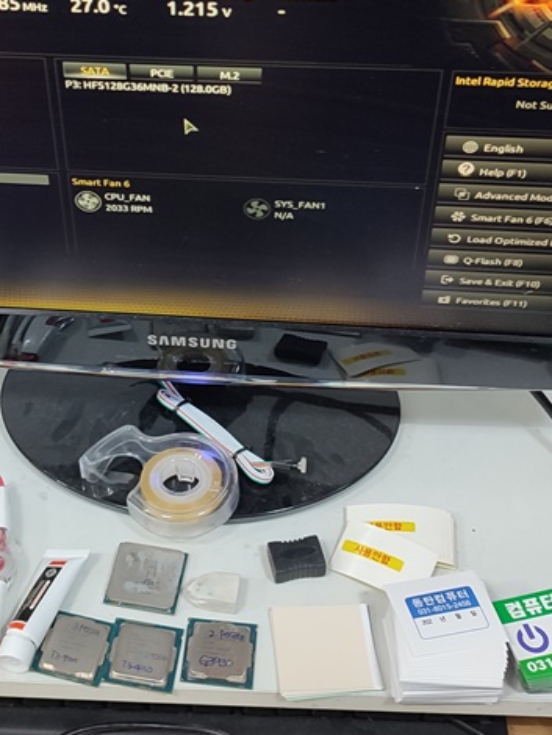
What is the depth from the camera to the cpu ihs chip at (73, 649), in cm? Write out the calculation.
Edge pixels: (43, 641), (106, 656)
True size parallel to the image plane ≈ 3.5 cm
Size in the image = √((106 − 43)² + (656 − 641)²) = 65 px
Focal length ≈ 1110 px
Distance = focal length × true size / size in the image = 1110 × 3.5 / 65 = 59.8 cm
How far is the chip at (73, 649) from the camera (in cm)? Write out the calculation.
Edge pixels: (43, 641), (106, 656)
True size parallel to the image plane ≈ 3.5 cm
Size in the image = √((106 − 43)² + (656 − 641)²) = 65 px
Distance = focal length × true size / size in the image = 1110 × 3.5 / 65 = 59.8 cm
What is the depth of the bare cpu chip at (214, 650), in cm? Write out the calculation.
Edge pixels: (183, 654), (255, 654)
True size parallel to the image plane ≈ 3.9 cm
Size in the image = 255 − 183 = 72 px
Distance = focal length × true size / size in the image = 1110 × 3.9 / 72 = 60.1 cm
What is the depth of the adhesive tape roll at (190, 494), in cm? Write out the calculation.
Edge pixels: (128, 495), (239, 494)
True size parallel to the image plane ≈ 6.6 cm
Size in the image = √((239 − 128)² + (495 − 494)²) = 111 px
Distance = focal length × true size / size in the image = 1110 × 6.6 / 111 = 66.0 cm
